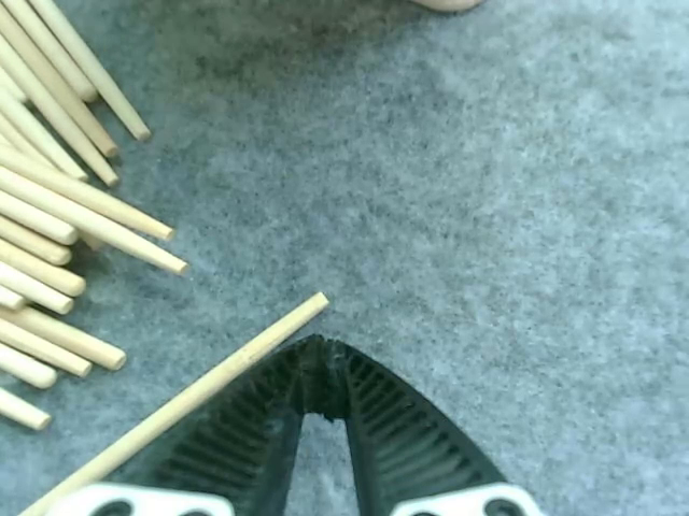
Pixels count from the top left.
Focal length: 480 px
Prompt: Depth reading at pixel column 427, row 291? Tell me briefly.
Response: Depth: 143mm.

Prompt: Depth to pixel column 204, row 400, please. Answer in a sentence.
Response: It's roughly 132mm from the lens.

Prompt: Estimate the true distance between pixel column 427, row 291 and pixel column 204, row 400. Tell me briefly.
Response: Straight line: 70mm.

